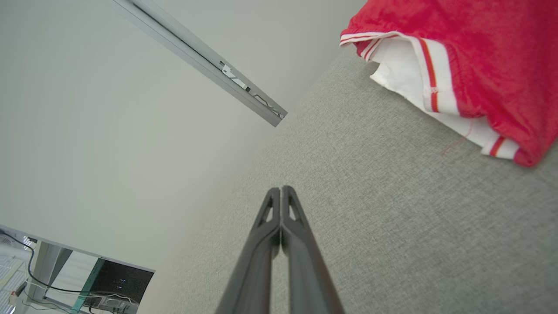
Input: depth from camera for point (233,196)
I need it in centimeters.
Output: Around 39.2 centimeters
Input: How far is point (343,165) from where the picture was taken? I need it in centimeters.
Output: Around 21.0 centimeters
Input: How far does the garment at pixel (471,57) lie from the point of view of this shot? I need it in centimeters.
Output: Around 12.6 centimeters
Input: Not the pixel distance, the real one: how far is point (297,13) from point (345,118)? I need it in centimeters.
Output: Around 47.8 centimeters
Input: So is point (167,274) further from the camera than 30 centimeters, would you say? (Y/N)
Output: Y
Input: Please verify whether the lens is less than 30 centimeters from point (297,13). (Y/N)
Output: N
